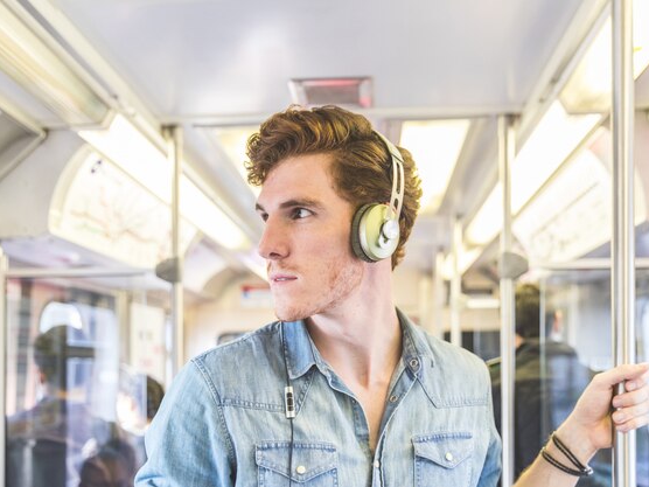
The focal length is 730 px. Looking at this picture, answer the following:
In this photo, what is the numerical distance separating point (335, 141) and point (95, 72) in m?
1.13

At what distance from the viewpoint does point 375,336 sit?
188 centimetres

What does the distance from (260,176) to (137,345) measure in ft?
13.8

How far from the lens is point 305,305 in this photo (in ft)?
5.47

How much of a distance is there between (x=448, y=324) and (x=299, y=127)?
714 cm

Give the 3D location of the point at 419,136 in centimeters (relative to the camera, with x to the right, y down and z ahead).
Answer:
(50, -57, 388)

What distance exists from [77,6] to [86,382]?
251cm

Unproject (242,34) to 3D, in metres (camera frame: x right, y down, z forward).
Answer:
(-0.26, -0.67, 2.35)

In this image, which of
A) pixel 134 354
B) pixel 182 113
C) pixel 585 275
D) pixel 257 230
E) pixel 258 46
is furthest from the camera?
pixel 257 230

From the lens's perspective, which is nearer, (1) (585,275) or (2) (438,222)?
(1) (585,275)

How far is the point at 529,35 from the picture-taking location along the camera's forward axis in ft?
7.78

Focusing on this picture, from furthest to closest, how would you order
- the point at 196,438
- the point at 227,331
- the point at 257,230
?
1. the point at 227,331
2. the point at 257,230
3. the point at 196,438

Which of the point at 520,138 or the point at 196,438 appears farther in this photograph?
the point at 520,138

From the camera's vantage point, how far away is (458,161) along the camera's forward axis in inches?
168

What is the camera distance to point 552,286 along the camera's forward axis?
4787 millimetres

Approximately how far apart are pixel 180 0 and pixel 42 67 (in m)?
0.50

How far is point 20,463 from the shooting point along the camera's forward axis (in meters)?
3.63

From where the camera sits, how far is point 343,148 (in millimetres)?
1818

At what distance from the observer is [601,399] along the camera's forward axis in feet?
5.74

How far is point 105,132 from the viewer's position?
9.56 ft

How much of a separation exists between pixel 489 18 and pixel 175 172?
5.09 ft

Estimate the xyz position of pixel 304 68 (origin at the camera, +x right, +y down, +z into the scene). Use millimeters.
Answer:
(-74, -633, 2647)
